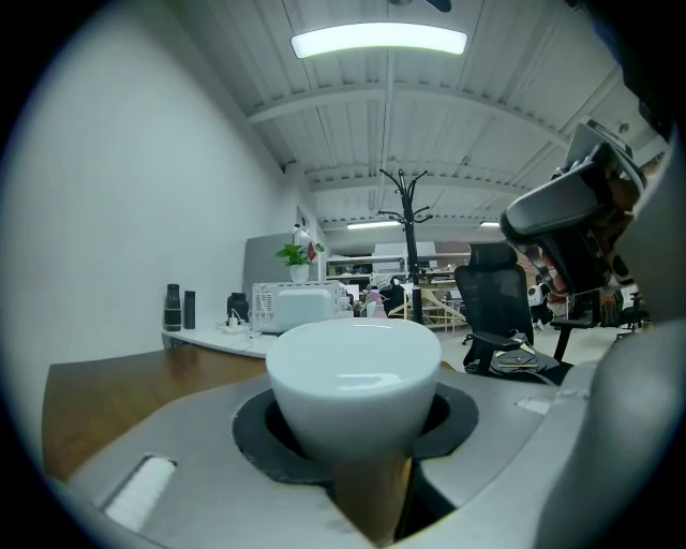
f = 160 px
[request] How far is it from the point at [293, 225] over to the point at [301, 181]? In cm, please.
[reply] 78 cm
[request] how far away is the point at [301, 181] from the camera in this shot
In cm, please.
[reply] 208 cm
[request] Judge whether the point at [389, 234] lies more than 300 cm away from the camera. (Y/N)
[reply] Y
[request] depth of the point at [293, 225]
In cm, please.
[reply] 185 cm
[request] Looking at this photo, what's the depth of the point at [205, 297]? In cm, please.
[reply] 88 cm
